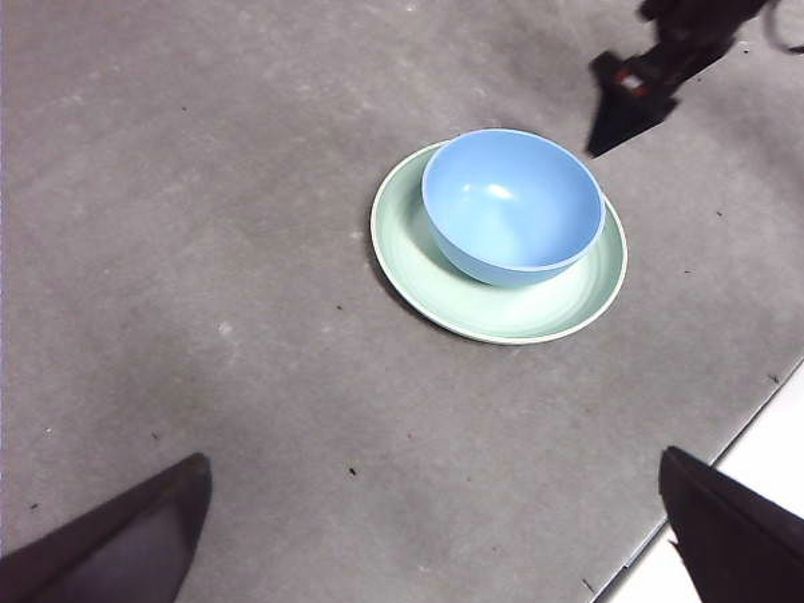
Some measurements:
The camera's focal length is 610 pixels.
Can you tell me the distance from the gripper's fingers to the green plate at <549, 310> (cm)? 34.7 centimetres.
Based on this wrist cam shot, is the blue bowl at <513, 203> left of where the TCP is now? No.
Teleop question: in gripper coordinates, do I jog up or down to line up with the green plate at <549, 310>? Down.
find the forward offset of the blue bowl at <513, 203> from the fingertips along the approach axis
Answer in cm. 39.6 centimetres.
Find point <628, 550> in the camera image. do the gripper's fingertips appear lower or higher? Higher.
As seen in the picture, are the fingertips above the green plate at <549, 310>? No.
